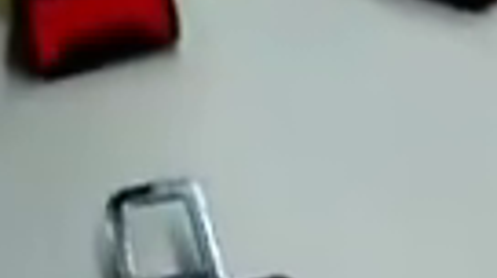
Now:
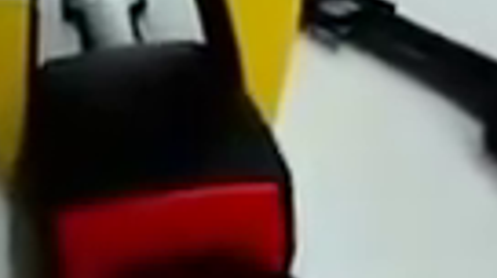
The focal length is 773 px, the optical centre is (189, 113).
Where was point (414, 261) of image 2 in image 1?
[269, 20]
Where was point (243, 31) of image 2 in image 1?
out of view
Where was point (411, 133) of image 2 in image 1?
out of view
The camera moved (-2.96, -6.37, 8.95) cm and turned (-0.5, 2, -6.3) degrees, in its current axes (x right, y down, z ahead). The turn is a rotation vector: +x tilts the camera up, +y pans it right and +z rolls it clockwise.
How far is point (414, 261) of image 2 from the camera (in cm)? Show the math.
In image 1: (269, 20)
Lens distortion: too large to triangulate
Estimated depth ≈ 16.6 cm
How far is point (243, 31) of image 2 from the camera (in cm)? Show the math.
In image 1: out of view, so can't triangulate
Estimated depth ≈ 18.6 cm
